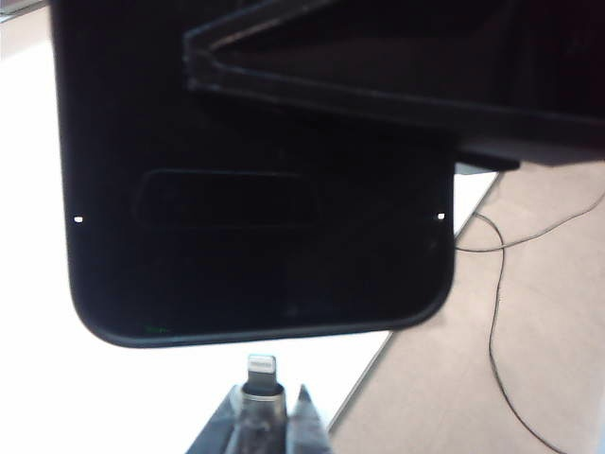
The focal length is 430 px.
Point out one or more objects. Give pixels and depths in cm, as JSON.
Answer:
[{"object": "tan floor", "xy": [529, 313], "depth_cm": 151.0}]

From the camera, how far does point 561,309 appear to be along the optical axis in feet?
4.97

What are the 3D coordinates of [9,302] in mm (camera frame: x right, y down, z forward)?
(-246, 60, 352)

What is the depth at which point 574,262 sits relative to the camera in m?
1.64

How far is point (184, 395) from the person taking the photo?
12.25 inches

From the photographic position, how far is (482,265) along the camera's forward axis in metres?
1.66

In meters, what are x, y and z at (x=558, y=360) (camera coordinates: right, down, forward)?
(0.801, 0.429, 1.396)

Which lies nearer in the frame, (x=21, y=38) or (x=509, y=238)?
(x=21, y=38)

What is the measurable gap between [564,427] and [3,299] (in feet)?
4.76

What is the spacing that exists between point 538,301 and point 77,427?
1.58 metres

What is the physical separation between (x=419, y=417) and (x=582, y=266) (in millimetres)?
893

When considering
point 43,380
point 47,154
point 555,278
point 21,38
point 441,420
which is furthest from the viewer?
point 555,278

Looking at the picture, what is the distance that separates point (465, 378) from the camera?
1.37 m

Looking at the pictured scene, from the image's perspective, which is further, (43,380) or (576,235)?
(576,235)

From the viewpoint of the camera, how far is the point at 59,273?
1.216ft

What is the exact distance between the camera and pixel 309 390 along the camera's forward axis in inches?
12.54

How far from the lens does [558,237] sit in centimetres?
171.4

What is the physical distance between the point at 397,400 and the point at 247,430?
1349 millimetres
